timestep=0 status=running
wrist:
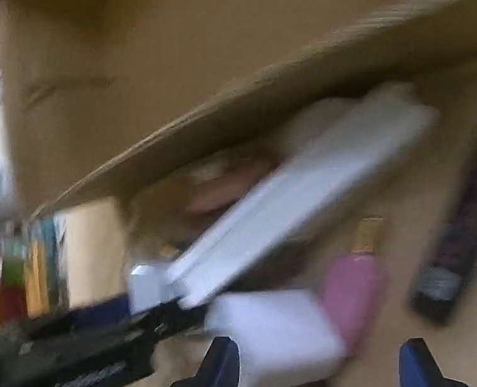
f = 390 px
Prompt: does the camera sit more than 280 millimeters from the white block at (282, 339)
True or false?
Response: False.

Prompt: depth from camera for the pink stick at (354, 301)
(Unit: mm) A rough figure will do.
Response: ~151 millimeters.

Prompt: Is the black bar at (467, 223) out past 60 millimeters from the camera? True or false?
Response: True.

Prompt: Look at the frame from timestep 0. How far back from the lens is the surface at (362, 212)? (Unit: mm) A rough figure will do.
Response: ~163 millimeters.

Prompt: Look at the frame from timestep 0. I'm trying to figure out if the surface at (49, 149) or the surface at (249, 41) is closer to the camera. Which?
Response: The surface at (249, 41).

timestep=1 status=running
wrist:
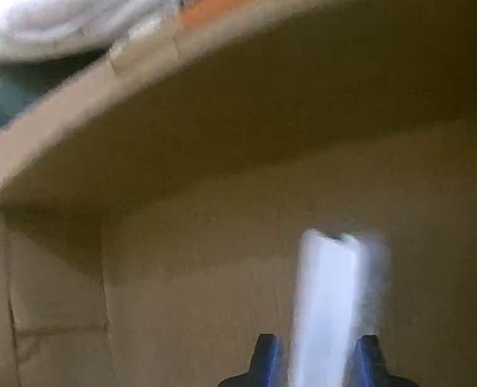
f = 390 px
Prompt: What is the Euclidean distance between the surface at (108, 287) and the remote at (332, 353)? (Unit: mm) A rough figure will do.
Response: ~203 millimeters.

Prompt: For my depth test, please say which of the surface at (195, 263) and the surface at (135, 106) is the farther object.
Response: The surface at (195, 263).

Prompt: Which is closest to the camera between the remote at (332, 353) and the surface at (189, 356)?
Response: The remote at (332, 353).

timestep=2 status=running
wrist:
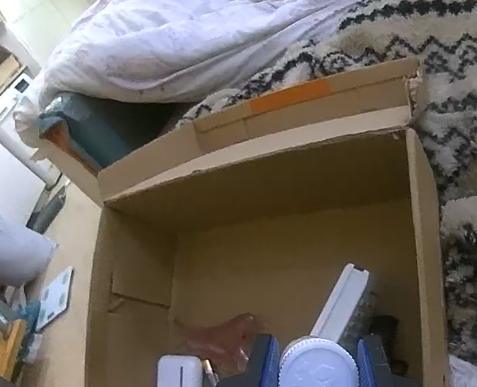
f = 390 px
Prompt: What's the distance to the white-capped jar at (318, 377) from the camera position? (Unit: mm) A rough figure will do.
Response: ~105 millimeters.

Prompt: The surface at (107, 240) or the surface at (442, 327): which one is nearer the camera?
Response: The surface at (442, 327).

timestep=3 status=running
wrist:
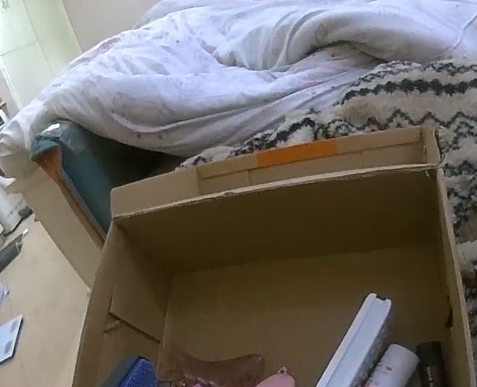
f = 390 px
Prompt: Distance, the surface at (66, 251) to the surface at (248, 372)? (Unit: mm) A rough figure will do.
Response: ~958 millimeters.

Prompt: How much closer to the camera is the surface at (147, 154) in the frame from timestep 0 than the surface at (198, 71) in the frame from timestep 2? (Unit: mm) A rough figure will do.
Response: 480 millimeters.

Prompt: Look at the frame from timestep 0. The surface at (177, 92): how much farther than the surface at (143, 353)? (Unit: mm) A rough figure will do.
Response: ~109 millimeters.

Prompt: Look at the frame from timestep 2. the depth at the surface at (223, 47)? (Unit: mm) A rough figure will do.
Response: ~613 millimeters.

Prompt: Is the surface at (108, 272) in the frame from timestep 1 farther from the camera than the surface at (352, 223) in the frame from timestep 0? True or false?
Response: True.

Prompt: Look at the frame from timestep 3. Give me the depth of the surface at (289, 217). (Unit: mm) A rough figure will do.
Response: ~313 millimeters.

